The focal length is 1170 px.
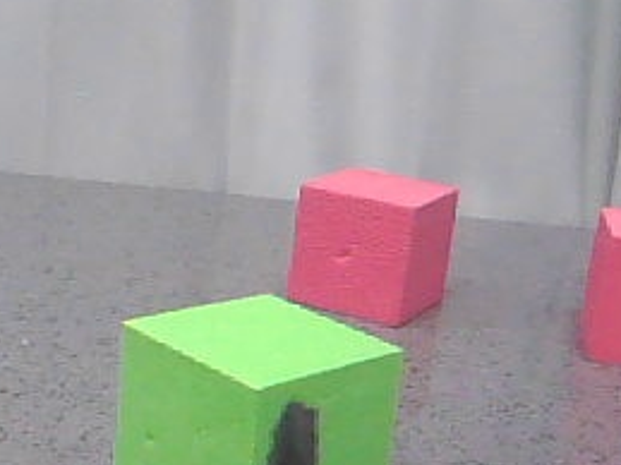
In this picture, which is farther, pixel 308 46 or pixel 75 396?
pixel 308 46

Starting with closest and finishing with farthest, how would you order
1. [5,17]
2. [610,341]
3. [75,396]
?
[75,396] < [610,341] < [5,17]

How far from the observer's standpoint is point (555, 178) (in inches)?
31.44

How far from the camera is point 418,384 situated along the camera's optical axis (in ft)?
1.597

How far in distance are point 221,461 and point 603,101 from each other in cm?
54.1

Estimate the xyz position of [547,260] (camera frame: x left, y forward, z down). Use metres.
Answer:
(-0.142, 0.710, 0.017)

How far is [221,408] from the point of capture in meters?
0.313

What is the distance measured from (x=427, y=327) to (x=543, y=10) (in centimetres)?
29.2

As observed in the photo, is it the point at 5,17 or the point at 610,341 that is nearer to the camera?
the point at 610,341

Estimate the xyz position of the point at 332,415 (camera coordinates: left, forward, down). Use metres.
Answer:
(-0.006, 0.326, 0.051)

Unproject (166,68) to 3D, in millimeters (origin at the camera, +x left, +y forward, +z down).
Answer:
(94, 776, -107)

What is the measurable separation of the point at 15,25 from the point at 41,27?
0.056 ft

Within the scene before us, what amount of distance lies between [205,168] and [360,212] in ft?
0.867

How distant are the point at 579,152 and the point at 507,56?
82 millimetres

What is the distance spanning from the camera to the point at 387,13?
2.521ft

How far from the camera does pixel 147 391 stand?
1.103ft

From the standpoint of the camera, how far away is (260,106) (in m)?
0.785

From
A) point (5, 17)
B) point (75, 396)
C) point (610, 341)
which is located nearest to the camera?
point (75, 396)

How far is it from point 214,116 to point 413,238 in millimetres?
277

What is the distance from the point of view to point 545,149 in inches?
31.20

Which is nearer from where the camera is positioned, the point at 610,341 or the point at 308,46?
the point at 610,341

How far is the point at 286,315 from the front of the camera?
0.363m

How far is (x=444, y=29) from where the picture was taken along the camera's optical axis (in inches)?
30.19
